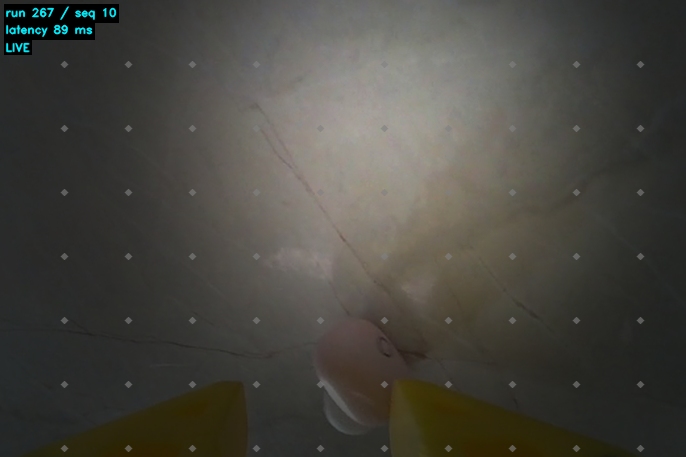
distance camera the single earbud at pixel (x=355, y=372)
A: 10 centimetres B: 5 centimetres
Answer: A
